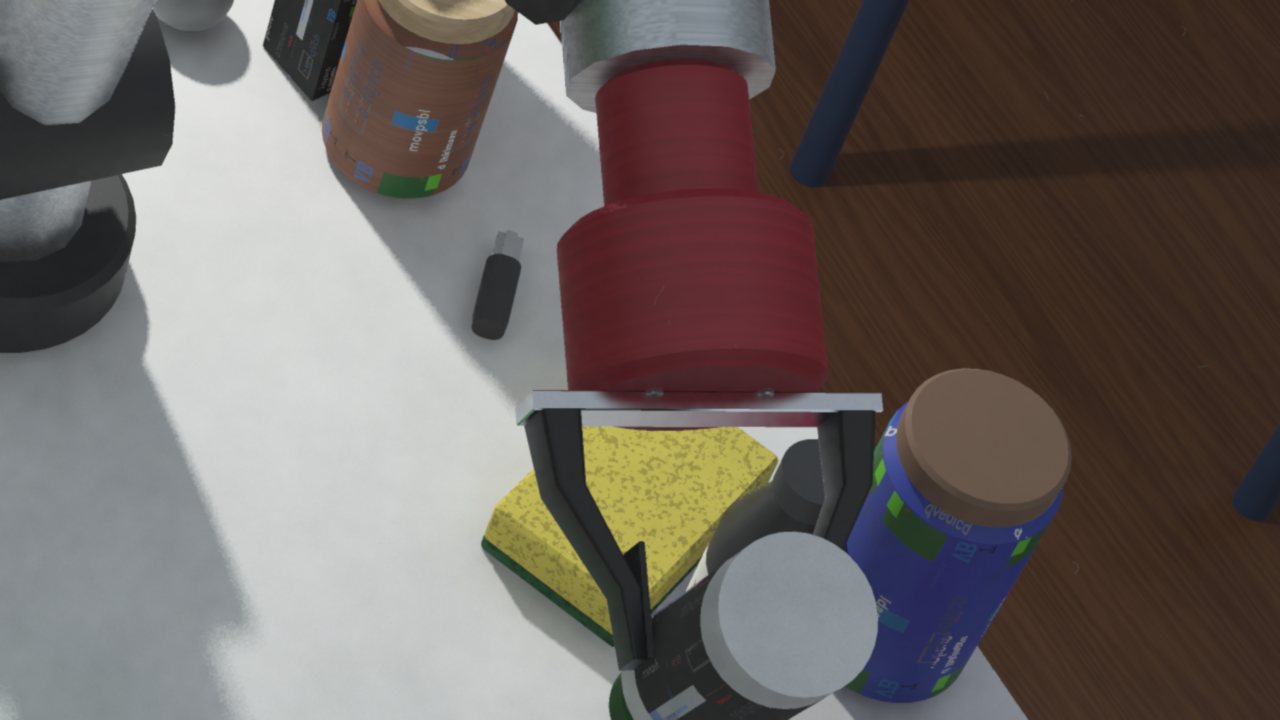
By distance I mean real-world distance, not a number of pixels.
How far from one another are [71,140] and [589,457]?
0.249 m

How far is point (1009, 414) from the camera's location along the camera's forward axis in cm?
145.4

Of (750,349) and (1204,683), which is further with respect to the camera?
(1204,683)

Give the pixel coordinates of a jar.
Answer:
(952, 523)

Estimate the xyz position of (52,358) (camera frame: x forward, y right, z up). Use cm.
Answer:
(152.9, -23.9, 0.1)

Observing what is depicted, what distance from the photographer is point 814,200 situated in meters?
2.590

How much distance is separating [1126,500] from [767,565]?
4.951ft

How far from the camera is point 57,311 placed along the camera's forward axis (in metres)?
1.509

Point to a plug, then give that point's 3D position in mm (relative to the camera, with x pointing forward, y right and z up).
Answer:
(498, 287), at (1595, -60, 31)

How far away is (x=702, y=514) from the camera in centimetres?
153.0

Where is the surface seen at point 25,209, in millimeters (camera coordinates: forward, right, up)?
(1485, -243, 59)

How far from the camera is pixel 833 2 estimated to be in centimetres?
271.3

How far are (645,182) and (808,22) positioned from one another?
162.0 cm

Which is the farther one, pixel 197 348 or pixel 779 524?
pixel 197 348

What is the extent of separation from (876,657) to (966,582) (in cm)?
6.4

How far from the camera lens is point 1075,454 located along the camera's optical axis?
98.83 inches

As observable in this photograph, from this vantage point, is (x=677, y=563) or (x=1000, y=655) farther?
(x=1000, y=655)

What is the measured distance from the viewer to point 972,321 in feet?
8.397

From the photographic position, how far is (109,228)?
153.3 cm
